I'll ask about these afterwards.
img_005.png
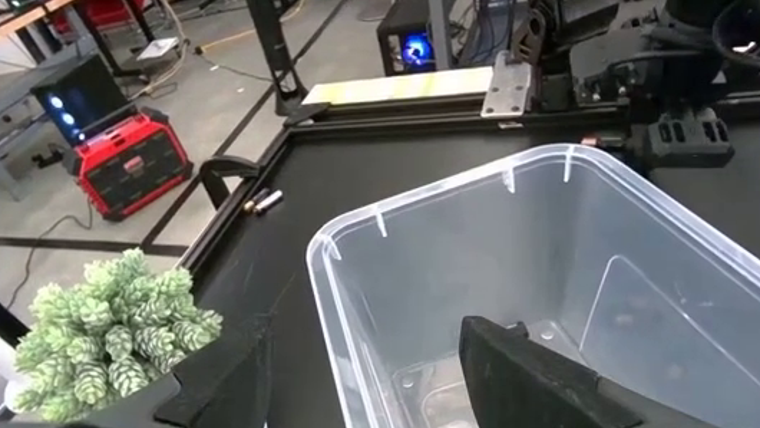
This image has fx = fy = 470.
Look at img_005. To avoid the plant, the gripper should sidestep right.
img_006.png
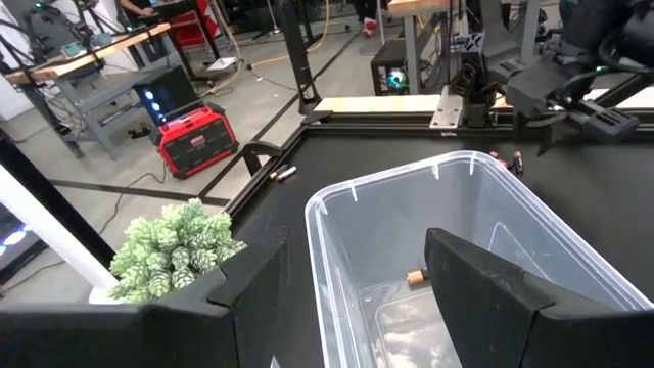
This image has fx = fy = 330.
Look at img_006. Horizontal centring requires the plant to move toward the right.
